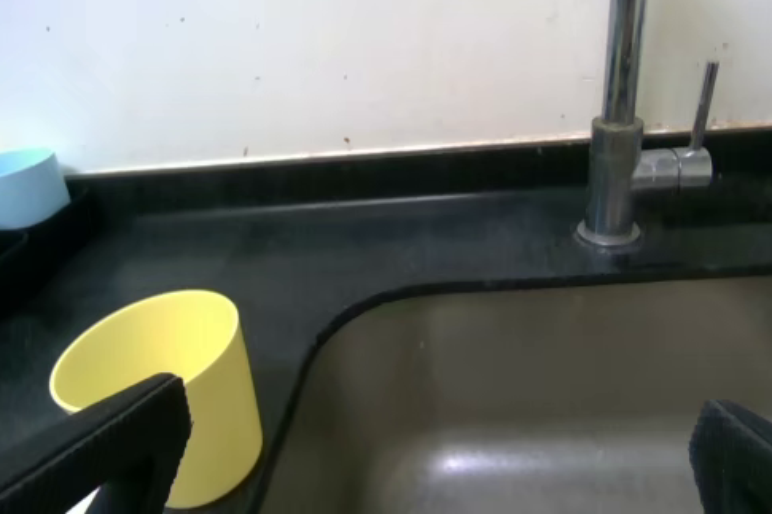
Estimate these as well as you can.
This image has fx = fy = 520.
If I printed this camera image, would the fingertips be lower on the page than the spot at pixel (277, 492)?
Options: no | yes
no
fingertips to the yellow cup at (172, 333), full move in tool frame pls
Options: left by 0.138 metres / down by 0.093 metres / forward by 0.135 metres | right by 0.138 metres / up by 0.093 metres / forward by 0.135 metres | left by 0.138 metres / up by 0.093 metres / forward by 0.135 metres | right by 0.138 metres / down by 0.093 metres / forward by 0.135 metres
left by 0.138 metres / down by 0.093 metres / forward by 0.135 metres
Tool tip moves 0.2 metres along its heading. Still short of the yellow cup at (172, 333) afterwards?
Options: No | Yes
No
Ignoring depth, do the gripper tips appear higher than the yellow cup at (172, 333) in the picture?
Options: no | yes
no
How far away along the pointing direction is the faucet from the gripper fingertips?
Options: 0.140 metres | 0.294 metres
0.294 metres
